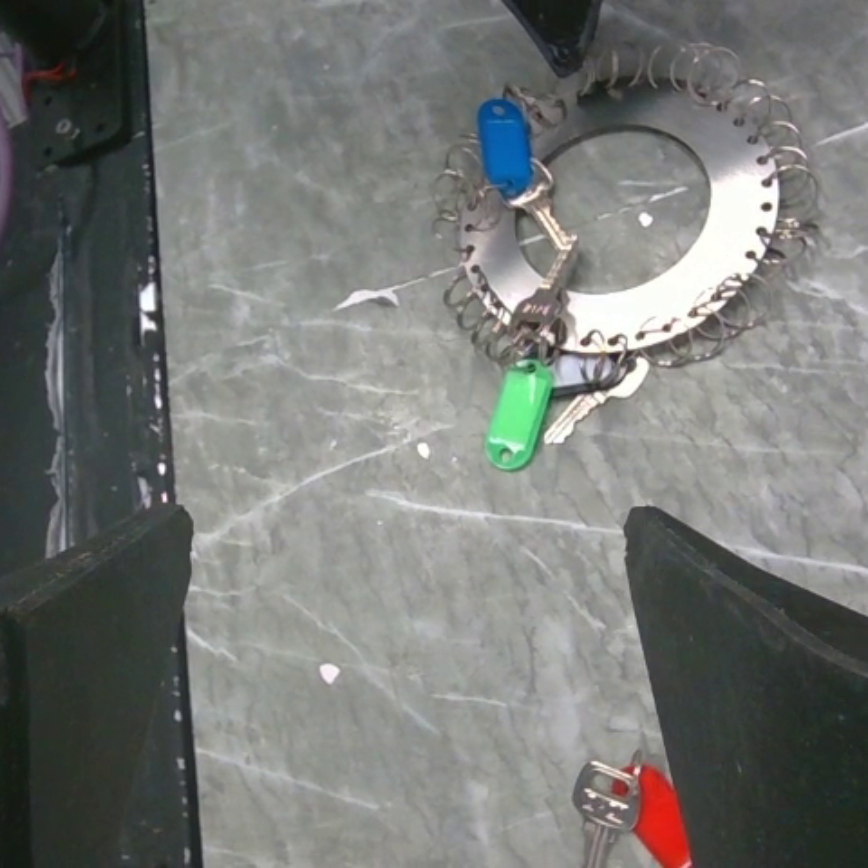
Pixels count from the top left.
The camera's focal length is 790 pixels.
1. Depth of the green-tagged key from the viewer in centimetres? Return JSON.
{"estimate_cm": 34.0}
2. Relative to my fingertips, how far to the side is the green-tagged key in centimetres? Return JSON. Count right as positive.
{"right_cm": 4.6}
